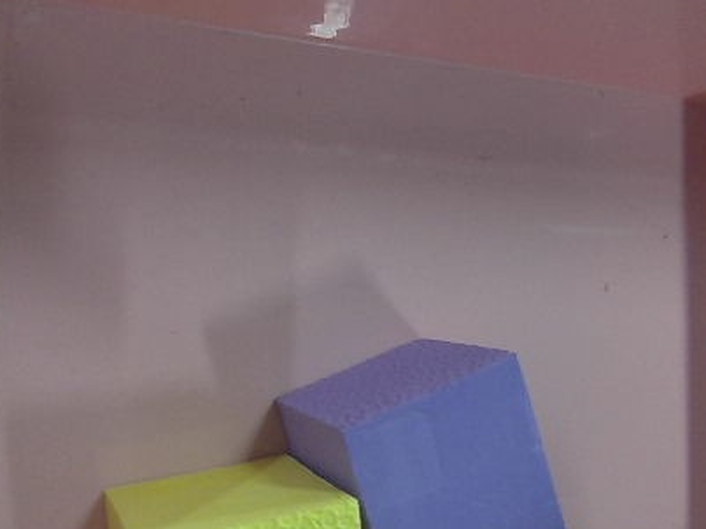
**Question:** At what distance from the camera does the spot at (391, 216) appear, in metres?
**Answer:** 0.301 metres.

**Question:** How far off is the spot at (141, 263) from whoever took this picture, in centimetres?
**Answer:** 26.3 centimetres.

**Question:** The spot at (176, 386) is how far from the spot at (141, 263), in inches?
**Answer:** 1.6 inches.

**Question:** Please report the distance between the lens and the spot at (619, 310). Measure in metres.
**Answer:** 0.343 metres.

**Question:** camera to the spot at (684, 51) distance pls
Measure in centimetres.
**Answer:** 30.3 centimetres.

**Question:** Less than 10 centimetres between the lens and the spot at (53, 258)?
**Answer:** No.

